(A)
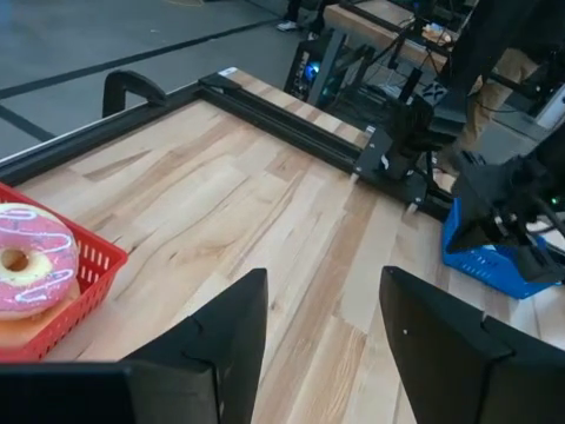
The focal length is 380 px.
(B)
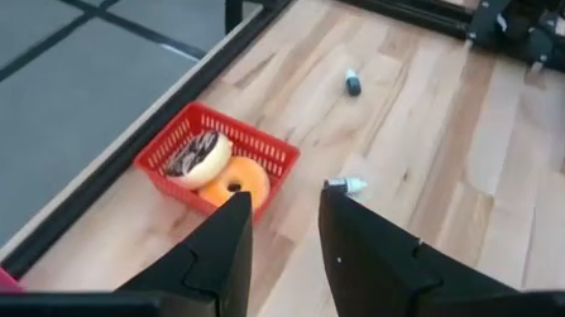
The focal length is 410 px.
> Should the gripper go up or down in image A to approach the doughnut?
Down
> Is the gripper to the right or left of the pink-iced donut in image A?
Right
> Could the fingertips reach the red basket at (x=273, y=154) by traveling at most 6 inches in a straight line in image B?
No
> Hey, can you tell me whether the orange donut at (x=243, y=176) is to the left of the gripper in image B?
Yes
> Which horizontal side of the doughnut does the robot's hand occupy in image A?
Right
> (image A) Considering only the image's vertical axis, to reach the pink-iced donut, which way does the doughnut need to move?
Up
